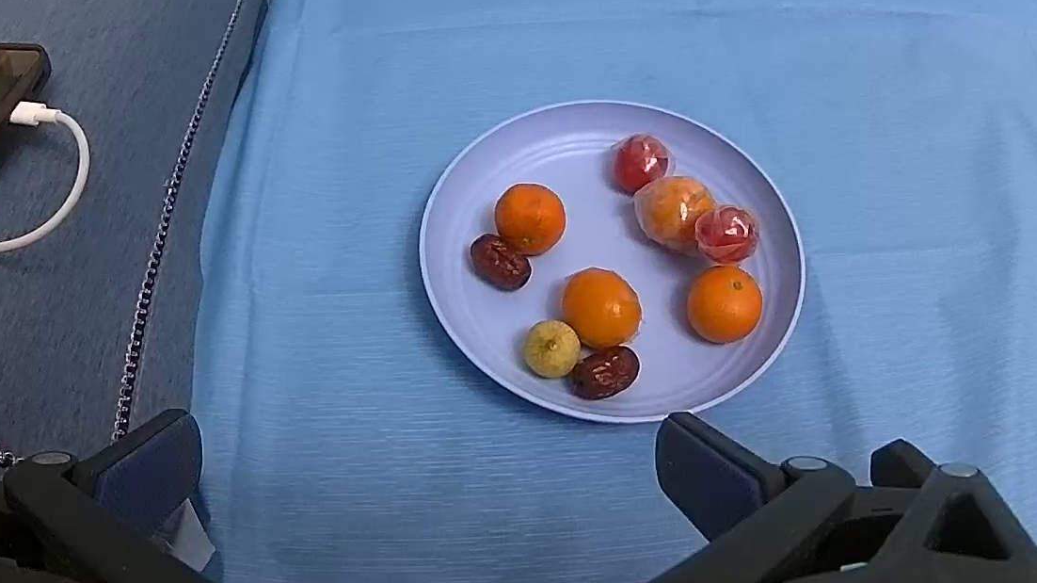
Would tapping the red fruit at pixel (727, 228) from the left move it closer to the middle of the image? no
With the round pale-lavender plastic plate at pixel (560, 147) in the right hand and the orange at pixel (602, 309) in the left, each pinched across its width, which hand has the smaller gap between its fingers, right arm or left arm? left arm
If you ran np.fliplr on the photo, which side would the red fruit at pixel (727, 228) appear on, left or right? left
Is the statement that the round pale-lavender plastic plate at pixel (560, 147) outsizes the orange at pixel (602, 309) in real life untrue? no
